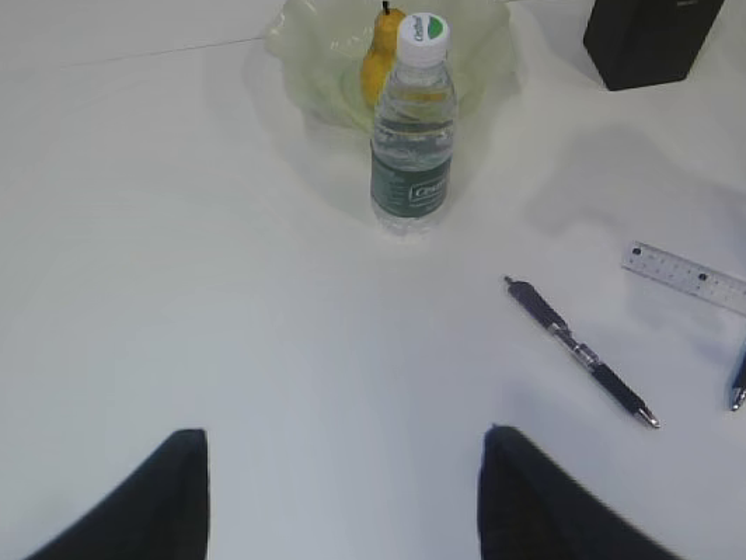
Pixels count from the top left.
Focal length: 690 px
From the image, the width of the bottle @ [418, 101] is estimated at 54 mm.
